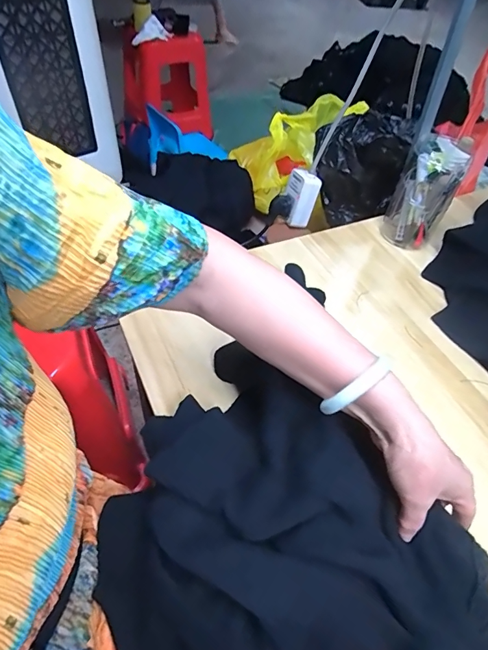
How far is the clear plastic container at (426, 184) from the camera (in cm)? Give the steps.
Opposite edges: (450, 138), (396, 246)
Physical span ≈ 18.7 cm
Apparent span = sqrt((450 - 396)^2 + (246 - 138)^2) = 121 px
Focal length ≈ 410 px
Depth = focal length * physical span / apparent span = 410 * 18.7 / 121 = 63.4 cm
